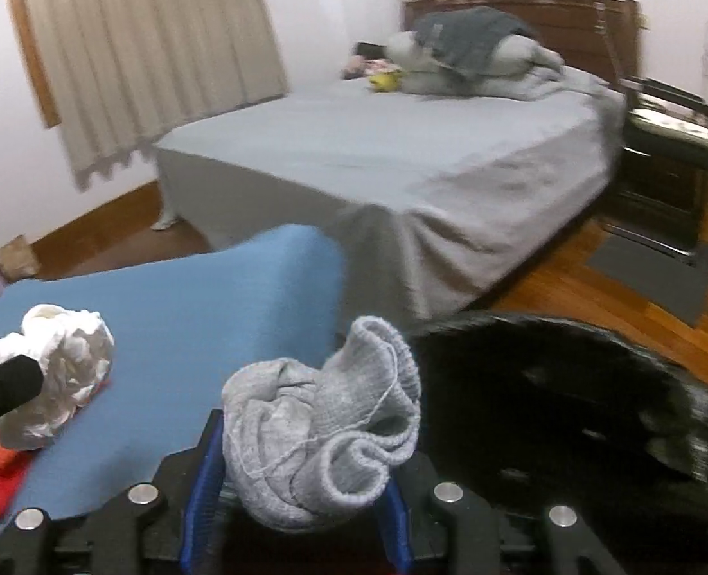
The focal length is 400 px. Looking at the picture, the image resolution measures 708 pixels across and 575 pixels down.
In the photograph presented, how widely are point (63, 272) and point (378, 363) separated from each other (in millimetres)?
2399

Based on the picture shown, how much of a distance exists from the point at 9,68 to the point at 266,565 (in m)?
2.688

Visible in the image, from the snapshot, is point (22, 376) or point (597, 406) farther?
point (597, 406)

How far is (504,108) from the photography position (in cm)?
125.5

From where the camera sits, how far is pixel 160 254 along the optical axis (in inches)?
68.80

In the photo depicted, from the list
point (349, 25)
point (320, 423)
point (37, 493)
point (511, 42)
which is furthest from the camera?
point (349, 25)

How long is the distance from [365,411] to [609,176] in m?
1.802

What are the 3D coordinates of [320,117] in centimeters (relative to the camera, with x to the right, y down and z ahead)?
(-11.1, -65.5, 141.7)

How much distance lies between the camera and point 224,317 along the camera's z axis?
36.9cm

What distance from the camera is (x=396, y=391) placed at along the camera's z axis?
89 mm

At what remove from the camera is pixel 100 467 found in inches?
9.09

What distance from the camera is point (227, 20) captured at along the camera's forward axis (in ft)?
6.990

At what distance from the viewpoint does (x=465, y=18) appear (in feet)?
4.295

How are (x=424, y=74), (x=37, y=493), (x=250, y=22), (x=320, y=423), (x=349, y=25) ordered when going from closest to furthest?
(x=320, y=423) → (x=37, y=493) → (x=424, y=74) → (x=250, y=22) → (x=349, y=25)

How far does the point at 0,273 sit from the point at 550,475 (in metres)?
2.719

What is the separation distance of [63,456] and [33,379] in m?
0.202

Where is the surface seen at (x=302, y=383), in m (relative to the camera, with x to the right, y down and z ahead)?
(-0.014, 0.028, 0.111)

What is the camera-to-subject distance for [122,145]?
204.0 cm

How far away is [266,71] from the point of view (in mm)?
2479

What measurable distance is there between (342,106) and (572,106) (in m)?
0.968

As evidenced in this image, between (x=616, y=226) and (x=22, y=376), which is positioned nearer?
(x=22, y=376)

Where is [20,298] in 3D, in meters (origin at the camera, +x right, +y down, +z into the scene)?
(-0.561, 0.007, 0.497)

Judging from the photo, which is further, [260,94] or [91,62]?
[260,94]
